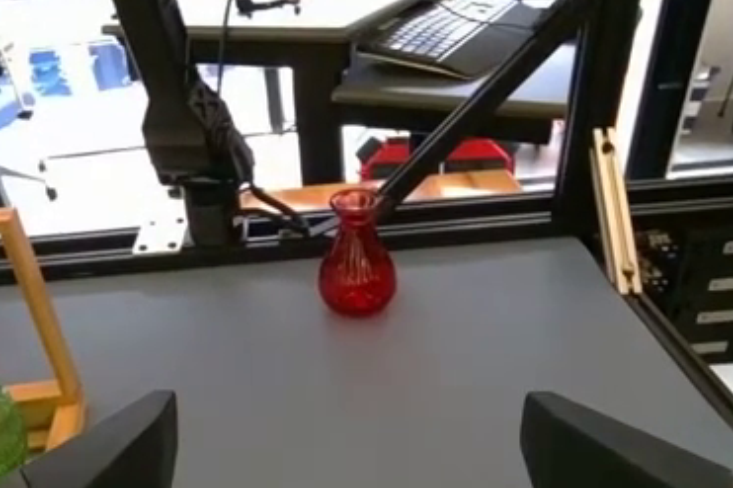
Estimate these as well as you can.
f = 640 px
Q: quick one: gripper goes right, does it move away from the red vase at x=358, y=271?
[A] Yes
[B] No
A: B
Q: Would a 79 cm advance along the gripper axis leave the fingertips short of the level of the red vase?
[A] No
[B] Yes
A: A
